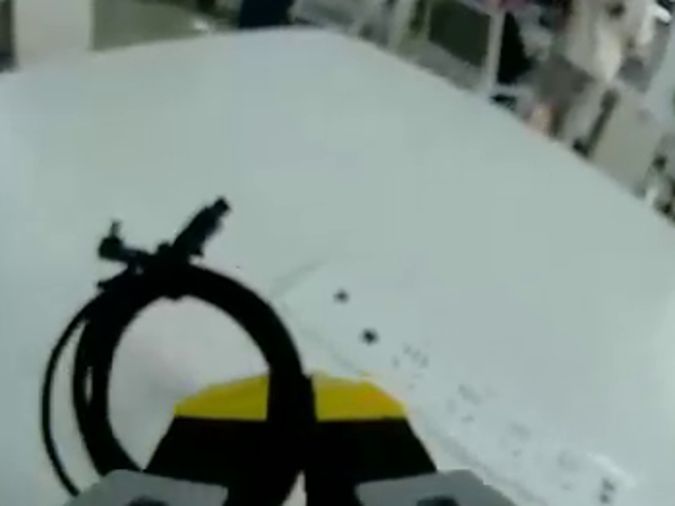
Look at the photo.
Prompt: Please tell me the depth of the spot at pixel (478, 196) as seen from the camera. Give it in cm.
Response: Its depth is about 40.6cm.

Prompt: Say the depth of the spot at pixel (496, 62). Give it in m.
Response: It's roughly 1.490m from the lens.

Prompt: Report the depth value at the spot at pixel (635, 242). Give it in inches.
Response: About 17.6in.

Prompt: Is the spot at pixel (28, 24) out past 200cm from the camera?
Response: nope

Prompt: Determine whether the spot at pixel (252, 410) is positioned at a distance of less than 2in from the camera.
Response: nope

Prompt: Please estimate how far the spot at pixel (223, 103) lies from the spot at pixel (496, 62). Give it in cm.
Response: About 147.5cm apart.

